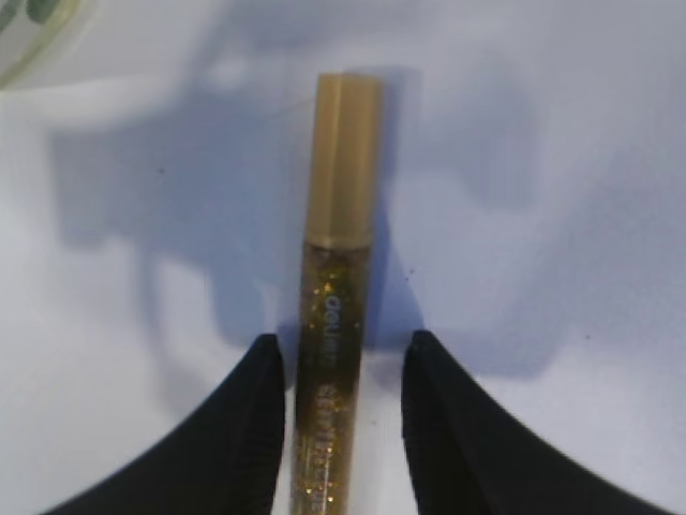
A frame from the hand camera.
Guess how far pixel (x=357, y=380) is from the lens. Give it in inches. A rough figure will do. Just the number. 5
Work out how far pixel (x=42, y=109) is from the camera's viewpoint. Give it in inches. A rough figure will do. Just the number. 5
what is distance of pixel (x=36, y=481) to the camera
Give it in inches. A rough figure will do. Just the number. 6
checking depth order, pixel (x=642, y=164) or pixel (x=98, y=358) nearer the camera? pixel (x=642, y=164)
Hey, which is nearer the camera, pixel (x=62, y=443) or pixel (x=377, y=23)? pixel (x=377, y=23)
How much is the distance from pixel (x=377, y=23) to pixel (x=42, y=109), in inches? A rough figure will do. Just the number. 3
